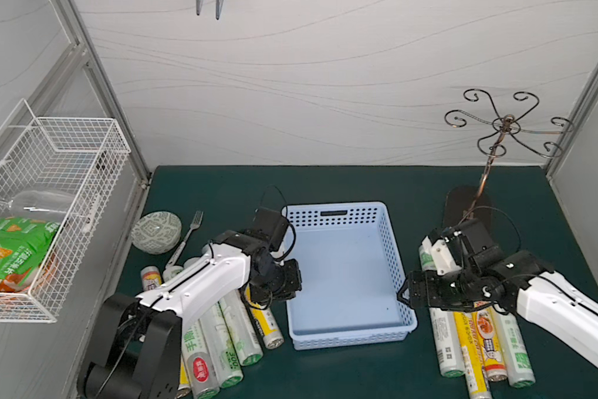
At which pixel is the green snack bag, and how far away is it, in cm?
(0, 254), 55.1 cm
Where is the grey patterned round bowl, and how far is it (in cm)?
(153, 232), 106.4 cm
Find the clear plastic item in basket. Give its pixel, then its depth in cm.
(42, 204), 63.7 cm
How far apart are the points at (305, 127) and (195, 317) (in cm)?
72.1
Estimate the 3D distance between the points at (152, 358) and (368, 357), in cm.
54.1
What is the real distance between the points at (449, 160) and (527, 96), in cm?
31.8
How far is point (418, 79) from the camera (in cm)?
103.3
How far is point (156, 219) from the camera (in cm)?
106.4
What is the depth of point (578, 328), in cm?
50.7
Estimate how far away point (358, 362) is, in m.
0.872
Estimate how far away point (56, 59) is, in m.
0.887
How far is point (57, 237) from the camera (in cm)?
60.3
